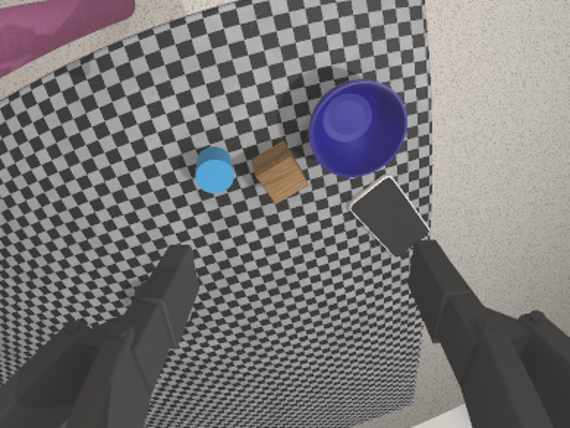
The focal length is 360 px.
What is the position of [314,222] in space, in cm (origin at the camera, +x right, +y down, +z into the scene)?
(3.9, 1.1, 47.8)

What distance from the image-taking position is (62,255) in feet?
1.404

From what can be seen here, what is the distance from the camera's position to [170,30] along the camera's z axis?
30.7cm

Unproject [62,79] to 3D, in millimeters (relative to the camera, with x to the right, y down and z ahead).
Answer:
(-233, -136, 307)

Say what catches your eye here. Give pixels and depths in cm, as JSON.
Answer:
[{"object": "phone", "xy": [389, 216], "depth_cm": 48.8}, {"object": "cube", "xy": [279, 172], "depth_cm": 37.5}, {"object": "cylinder", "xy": [214, 170], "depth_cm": 37.0}, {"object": "bowl", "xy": [358, 128], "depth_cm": 40.5}]

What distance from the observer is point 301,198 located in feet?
1.483

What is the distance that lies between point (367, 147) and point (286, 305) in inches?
11.43

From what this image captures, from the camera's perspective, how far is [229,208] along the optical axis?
44.0 centimetres

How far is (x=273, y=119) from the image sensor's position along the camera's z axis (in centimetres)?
38.4

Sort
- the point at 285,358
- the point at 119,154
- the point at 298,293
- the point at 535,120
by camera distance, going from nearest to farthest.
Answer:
the point at 119,154
the point at 298,293
the point at 285,358
the point at 535,120

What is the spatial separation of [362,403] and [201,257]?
0.705 m

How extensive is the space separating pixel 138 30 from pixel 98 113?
32.34 inches

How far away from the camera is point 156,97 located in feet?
1.125

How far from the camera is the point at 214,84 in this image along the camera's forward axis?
0.348m

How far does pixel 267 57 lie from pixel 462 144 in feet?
4.526

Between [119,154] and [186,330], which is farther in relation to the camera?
[186,330]

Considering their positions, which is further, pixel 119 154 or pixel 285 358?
pixel 285 358

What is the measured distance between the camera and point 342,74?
0.367 m
